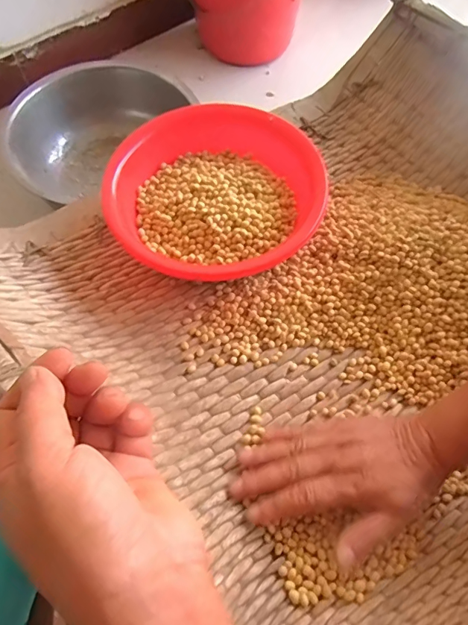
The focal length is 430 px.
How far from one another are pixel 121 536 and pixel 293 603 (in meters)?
0.222

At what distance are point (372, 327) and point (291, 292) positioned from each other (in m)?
0.089

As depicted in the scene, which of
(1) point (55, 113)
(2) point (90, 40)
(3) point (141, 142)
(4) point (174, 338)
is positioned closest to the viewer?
(4) point (174, 338)

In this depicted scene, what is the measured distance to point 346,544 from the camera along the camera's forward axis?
315 mm

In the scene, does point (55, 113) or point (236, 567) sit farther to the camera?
point (55, 113)

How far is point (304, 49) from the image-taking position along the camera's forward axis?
1548 mm

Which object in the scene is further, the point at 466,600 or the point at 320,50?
the point at 320,50

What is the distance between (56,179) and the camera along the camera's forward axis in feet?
3.088

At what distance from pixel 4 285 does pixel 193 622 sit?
0.342 m

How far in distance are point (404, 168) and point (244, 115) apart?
8.24 inches

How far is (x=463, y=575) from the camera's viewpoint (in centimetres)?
31.6

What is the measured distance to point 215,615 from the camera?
0.164 m

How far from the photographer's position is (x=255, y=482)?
0.343 meters

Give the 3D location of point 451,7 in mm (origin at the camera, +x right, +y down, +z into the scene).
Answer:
(874, -1221, 1717)

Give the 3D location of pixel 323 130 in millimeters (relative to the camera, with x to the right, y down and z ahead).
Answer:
(122, -250, 587)

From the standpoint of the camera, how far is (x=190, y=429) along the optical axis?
36.9cm

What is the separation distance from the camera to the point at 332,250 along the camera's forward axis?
45.6cm

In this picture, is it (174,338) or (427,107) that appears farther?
(427,107)

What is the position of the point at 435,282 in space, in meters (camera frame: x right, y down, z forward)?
(0.199, -0.030, 0.422)

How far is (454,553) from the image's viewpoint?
33.7 cm

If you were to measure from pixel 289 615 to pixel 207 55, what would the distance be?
4.308ft

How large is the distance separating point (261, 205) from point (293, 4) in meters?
0.925

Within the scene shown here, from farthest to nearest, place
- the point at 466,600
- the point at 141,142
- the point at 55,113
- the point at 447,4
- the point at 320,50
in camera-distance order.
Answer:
the point at 447,4 > the point at 320,50 > the point at 55,113 > the point at 141,142 > the point at 466,600
